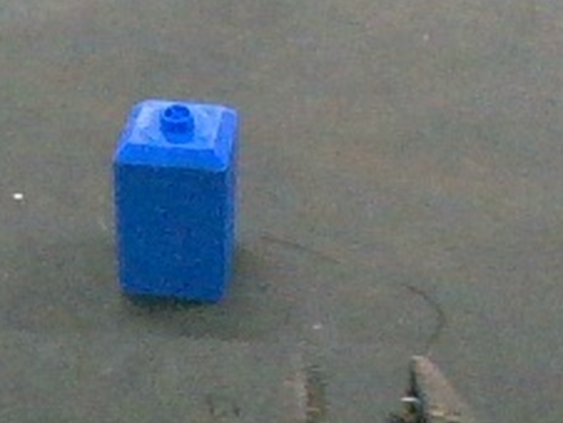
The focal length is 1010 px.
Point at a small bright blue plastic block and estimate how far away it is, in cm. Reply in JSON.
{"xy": [175, 162], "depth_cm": 39.1}
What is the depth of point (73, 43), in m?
0.642
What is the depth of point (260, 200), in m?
0.493
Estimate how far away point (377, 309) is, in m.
0.426
